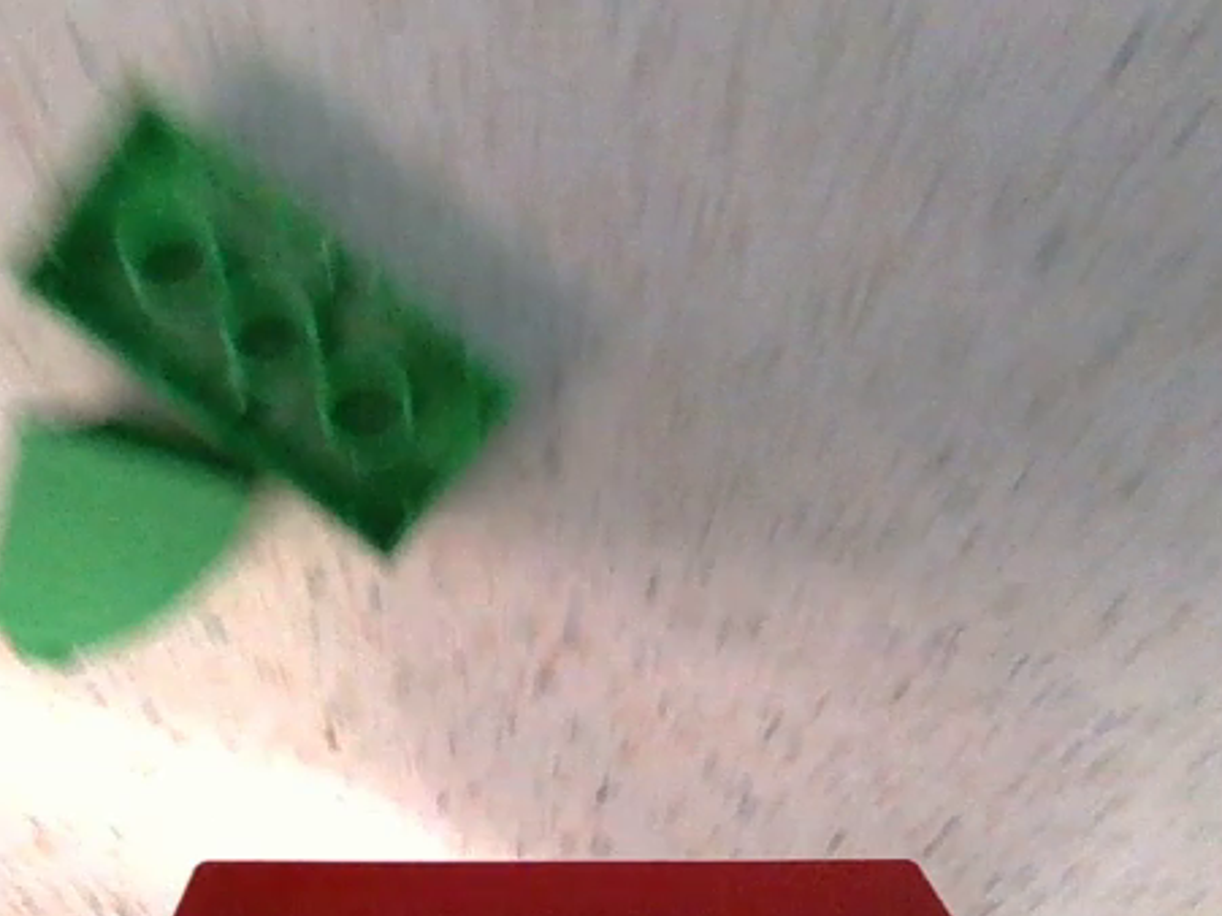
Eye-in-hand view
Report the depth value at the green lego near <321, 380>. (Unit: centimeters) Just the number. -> 14.8
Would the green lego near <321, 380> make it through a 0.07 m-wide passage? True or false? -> True.
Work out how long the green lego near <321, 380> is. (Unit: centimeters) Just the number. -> 6.2
